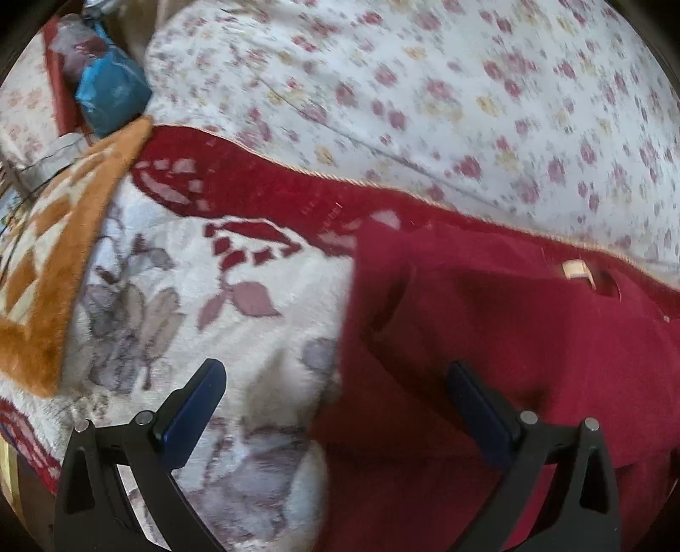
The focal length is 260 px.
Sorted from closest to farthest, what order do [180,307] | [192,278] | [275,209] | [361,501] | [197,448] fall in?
[361,501]
[197,448]
[180,307]
[192,278]
[275,209]

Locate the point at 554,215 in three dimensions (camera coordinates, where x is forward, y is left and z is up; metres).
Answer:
(0.224, -0.263, 0.083)

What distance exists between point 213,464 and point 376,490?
96mm

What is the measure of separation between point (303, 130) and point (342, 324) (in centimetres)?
25.4

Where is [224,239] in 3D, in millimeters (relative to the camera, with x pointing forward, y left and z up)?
(262, 121, 49)

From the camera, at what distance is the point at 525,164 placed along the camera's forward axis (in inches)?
8.40

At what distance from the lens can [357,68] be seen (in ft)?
0.775

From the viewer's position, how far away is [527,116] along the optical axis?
187mm

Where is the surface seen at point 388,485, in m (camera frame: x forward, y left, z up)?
(0.096, -0.025, -0.096)

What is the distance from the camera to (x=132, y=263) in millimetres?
201

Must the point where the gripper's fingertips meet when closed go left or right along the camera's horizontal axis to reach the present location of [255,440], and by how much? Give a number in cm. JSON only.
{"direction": "left", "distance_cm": 4.5}

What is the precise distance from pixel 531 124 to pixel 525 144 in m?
0.028

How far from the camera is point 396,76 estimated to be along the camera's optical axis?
22.7cm

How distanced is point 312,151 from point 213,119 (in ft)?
0.609

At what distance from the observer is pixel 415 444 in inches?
4.01

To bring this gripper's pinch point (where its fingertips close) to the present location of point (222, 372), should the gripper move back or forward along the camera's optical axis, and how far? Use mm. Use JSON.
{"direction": "back", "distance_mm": 25}

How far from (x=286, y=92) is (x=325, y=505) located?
407 mm

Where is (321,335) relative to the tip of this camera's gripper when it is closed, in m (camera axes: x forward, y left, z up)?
(0.030, 0.009, 0.003)

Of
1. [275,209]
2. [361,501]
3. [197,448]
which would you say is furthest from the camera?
[275,209]

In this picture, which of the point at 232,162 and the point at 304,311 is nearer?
the point at 304,311

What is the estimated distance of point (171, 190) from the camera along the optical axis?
0.774 ft

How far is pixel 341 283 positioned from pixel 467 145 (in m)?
0.213

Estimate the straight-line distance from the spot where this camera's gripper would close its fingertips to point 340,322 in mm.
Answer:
40

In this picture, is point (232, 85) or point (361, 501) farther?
point (232, 85)

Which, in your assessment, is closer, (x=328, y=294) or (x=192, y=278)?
(x=328, y=294)

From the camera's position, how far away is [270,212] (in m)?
0.281

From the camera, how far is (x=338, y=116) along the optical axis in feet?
0.872
